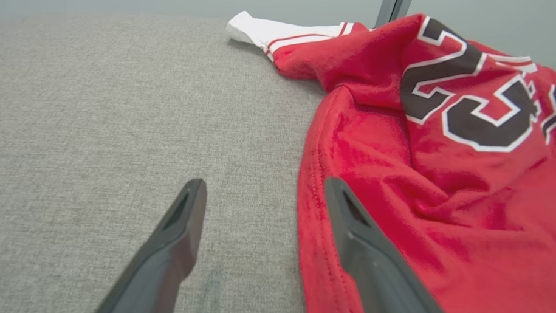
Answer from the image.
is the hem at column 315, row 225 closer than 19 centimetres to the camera Yes.
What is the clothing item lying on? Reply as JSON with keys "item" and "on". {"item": "red jersey", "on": "grey woven surface"}
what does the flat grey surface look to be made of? woven fabric
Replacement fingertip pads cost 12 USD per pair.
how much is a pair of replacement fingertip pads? A pair of replacement fingertip pads costs 12 USD.
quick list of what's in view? A red garment with dark, white-edged numbers and a striped white end, a grey woven surface, two dark gripper fingers and part of a metal post at the back.
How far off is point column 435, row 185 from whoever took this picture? ~15.8 centimetres.
